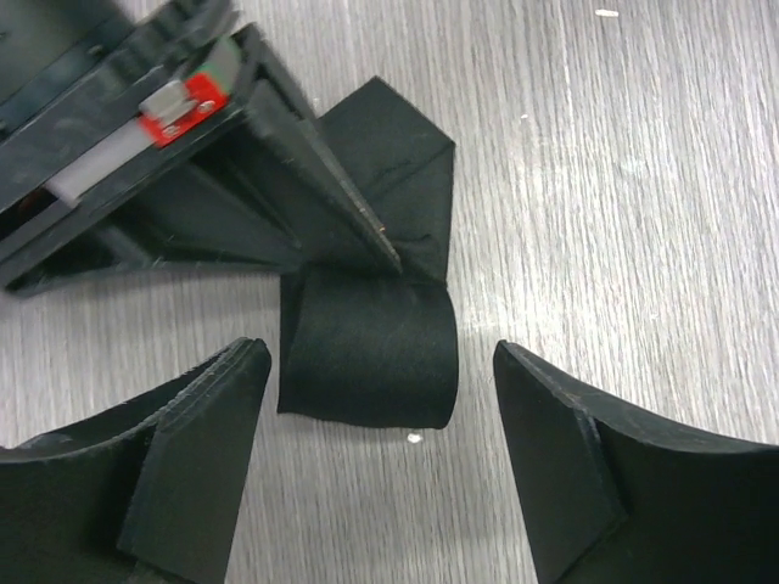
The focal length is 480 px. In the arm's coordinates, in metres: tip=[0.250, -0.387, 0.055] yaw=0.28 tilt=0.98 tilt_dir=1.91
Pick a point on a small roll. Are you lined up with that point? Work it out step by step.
Small roll: at (369, 343)
Where the gripper would land if lowered straight down: (381, 352)
Offset right in the image ≈ -0.004 m
Offset up in the image ≈ 0.003 m
Image right, in the arm's axes = (cos(yaw), sin(yaw)) = (cos(0.28), sin(0.28)) = (0.961, 0.276)
Image up, in the arm's axes = (-sin(yaw), cos(yaw)) = (-0.276, 0.961)
Move = offset right * image right + offset up * image up = -0.004 * (0.961, 0.276) + 0.003 * (-0.276, 0.961) = (-0.005, 0.002) m
New position = tip + move = (0.250, -0.387) + (-0.005, 0.002) = (0.245, -0.385) m
Distance to move = sqrt((-0.005)^2 + 0.002^2) = 0.005 m
Lined up (within 0.02 m)? 0.005 < 0.02, so yes
